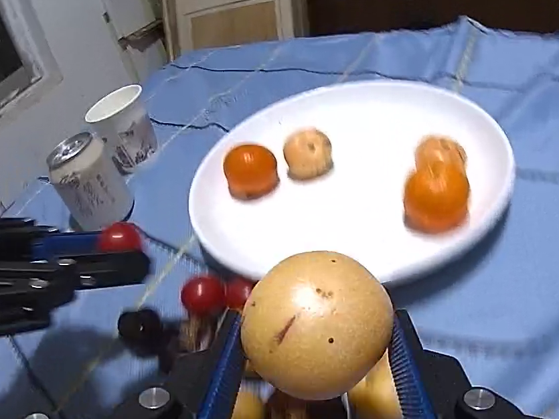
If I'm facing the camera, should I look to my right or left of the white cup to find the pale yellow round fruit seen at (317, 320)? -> left
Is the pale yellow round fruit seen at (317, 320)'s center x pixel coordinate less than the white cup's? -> no
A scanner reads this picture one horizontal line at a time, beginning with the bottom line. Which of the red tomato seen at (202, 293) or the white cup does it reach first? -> the red tomato
